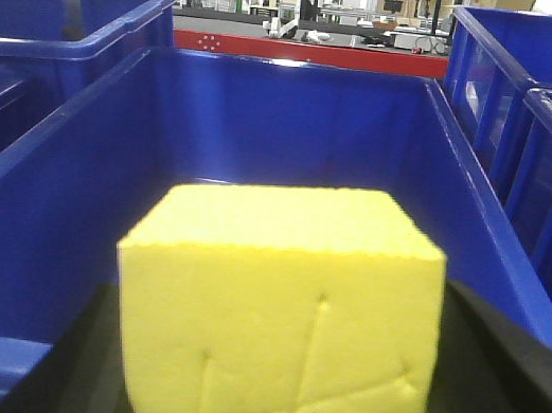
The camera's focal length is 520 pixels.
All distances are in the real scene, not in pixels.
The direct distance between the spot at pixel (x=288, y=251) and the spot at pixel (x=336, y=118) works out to 58.9 cm.
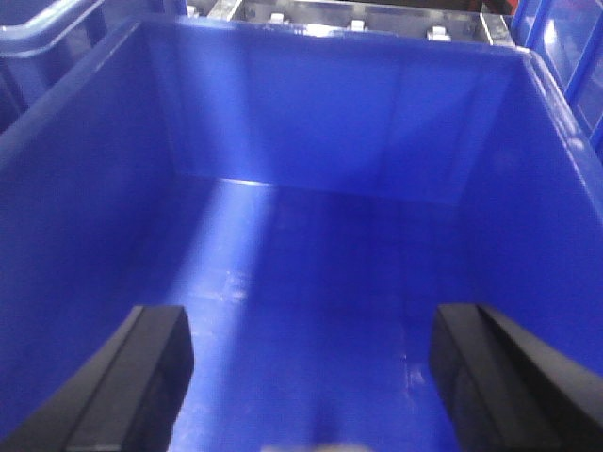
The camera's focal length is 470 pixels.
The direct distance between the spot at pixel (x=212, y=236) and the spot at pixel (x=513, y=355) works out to 39.1 cm.
